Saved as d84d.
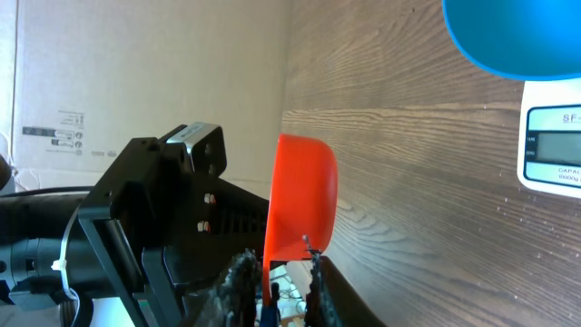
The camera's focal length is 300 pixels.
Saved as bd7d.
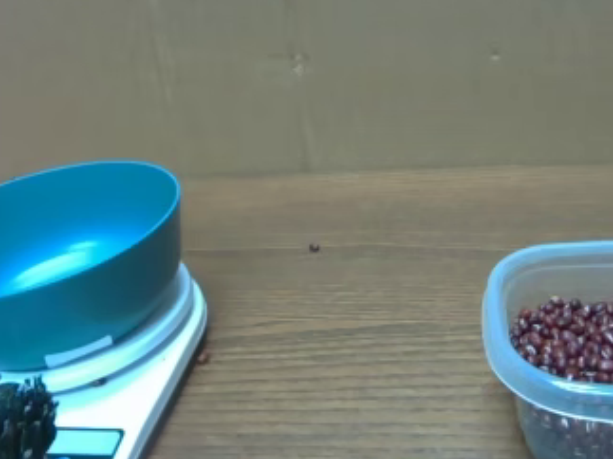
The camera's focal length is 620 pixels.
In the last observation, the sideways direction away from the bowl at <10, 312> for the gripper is right.
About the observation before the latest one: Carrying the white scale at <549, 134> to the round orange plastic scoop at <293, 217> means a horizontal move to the left in the frame.
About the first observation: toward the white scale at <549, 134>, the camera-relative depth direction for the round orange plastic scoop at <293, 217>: farther
